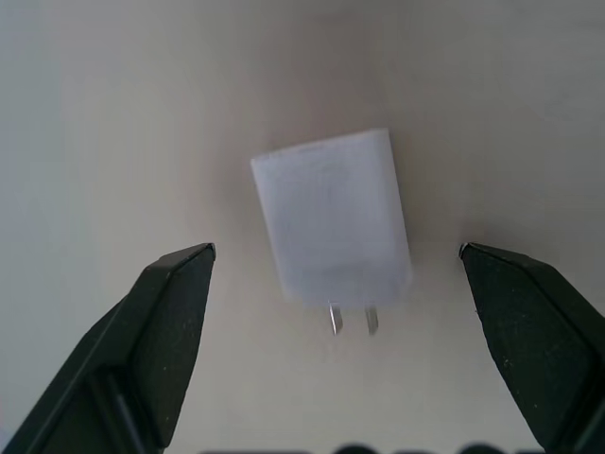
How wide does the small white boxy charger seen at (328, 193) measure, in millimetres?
37
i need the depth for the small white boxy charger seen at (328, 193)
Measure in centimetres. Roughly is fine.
9
